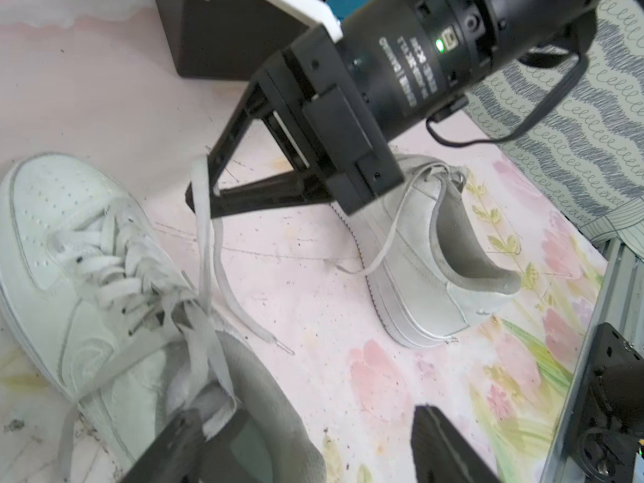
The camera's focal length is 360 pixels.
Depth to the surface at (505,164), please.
approx. 601 mm

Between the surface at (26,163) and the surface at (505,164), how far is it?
approx. 625 mm

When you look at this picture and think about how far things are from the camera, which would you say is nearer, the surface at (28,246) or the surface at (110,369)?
the surface at (110,369)

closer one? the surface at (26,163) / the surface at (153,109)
the surface at (26,163)

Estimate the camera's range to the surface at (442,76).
approx. 151 mm

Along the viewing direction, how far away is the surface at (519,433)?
approx. 371 mm

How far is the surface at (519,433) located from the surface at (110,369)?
approx. 374 mm

